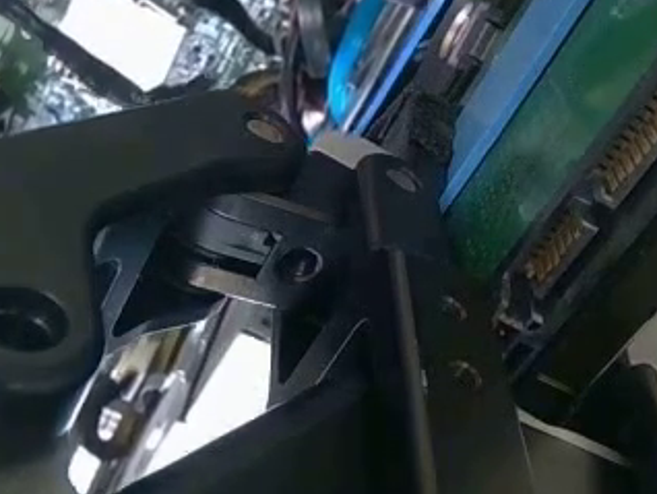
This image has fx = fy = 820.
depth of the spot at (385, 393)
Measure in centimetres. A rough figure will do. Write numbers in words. eight centimetres
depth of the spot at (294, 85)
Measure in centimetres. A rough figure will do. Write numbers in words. twenty-eight centimetres
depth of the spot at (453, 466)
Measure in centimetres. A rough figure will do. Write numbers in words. seven centimetres
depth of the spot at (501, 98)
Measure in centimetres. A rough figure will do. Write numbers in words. twelve centimetres
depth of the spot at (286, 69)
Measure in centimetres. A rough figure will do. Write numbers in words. twenty-eight centimetres
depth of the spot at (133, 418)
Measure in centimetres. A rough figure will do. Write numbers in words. forty-one centimetres
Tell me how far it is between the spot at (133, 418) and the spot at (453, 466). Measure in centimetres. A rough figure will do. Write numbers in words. thirty-six centimetres
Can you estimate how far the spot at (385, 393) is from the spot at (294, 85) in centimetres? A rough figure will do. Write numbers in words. twenty-one centimetres
